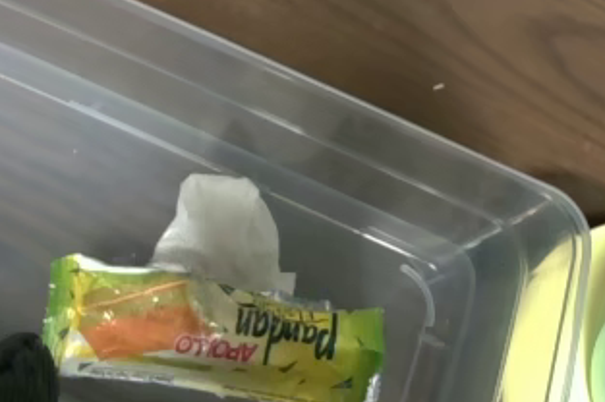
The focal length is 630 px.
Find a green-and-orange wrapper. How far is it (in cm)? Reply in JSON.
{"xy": [155, 325], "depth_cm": 24.2}
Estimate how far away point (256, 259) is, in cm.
26.8
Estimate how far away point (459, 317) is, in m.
0.297
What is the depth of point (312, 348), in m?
0.238
